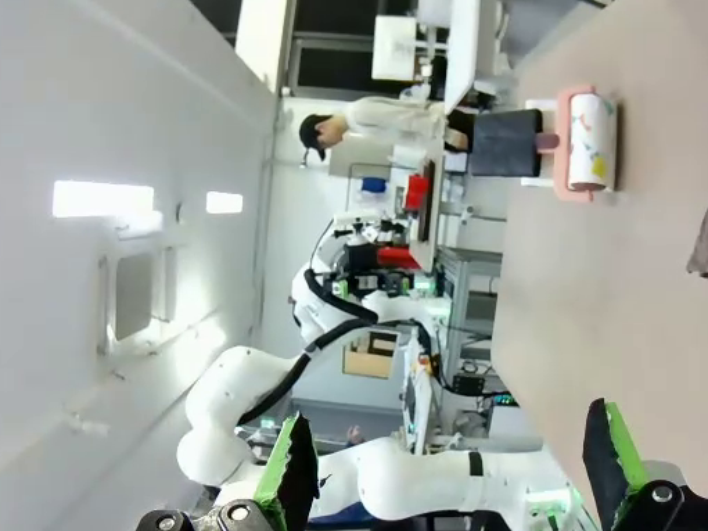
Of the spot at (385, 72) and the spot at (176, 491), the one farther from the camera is the spot at (385, 72).
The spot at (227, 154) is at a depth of 15.0 feet.
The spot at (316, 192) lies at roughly 19.4 feet from the camera.
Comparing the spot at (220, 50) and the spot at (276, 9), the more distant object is the spot at (276, 9).
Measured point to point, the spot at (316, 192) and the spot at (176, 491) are 12.0 feet apart.
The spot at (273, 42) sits 18.6 feet from the camera.
